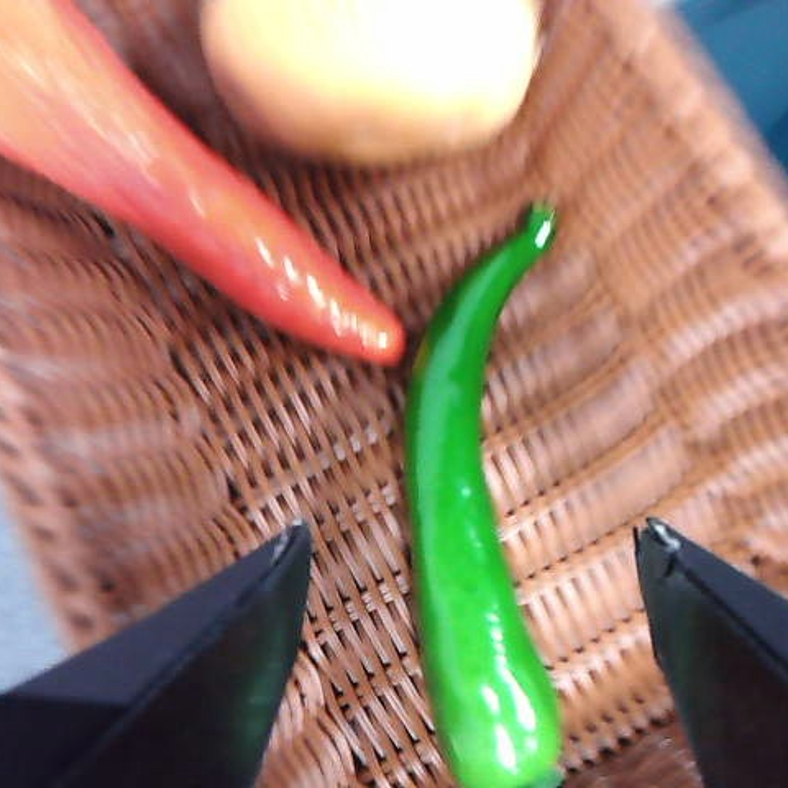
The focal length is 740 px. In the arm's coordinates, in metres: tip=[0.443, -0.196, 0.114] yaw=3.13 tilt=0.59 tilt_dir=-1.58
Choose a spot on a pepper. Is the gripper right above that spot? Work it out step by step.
Pepper: at (468, 567)
Spot straight below the gripper: (478, 555)
Error right in the picture ≈ -0.002 m
Error up in the picture ≈ -0.003 m
Picture right, in the arm's axes = (cos(yaw), sin(yaw)) = (cos(3.13), sin(3.13)) = (-1.000, 0.012)
Picture up, in the arm's axes = (-sin(yaw), cos(yaw)) = (-0.012, -1.000)
Move = error right × picture right + error up × picture up = -0.002 × (-1.000, 0.012) + (-0.003) × (-0.012, -1.000) = (0.002, 0.003) m
New position = tip + move = (0.443, -0.196) + (0.002, 0.003) = (0.445, -0.193) m
Length of the move = √(0.002² + 0.003²) = 0.004 m
Lined up (within 0.02 m)? 0.004 < 0.02, so yes
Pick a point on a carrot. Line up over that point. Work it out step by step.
Carrot: at (187, 183)
Spot straight below the gripper: (478, 555)
Error right in the picture ≈ -0.077 m
Error up in the picture ≈ 0.098 m
Picture right, in the arm's axes = (cos(yaw), sin(yaw)) = (cos(3.13), sin(3.13)) = (-1.000, 0.012)
Picture up, in the arm's axes = (-sin(yaw), cos(yaw)) = (-0.012, -1.000)
Move = error right × picture right + error up × picture up = -0.077 × (-1.000, 0.012) + 0.098 × (-0.012, -1.000) = (0.076, -0.099) m
New position = tip + move = (0.443, -0.196) + (0.076, -0.099) = (0.519, -0.295) m
Length of the move = √(0.076² + (-0.099)²) = 0.125 m
Lined up to begin with (within 0.02 m)? 0.125 ≥ 0.02, so no
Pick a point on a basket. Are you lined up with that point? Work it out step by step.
Basket: at (711, 494)
Spot straight below the gripper: (478, 555)
Error right in the picture ≈ 0.072 m
Error up in the picture ≈ 0.019 m
Picture right, in the arm's axes = (cos(yaw), sin(yaw)) = (cos(3.13), sin(3.13)) = (-1.000, 0.012)
Picture up, in the arm's axes = (-sin(yaw), cos(yaw)) = (-0.012, -1.000)
Move = error right × picture right + error up × picture up = 0.072 × (-1.000, 0.012) + 0.019 × (-0.012, -1.000) = (-0.072, -0.018) m
New position = tip + move = (0.443, -0.196) + (-0.072, -0.018) = (0.371, -0.214) m
Length of the move = √((-0.072)² + (-0.018)²) = 0.074 m
Lined up (within 0.02 m)? 0.074 ≥ 0.02, so no
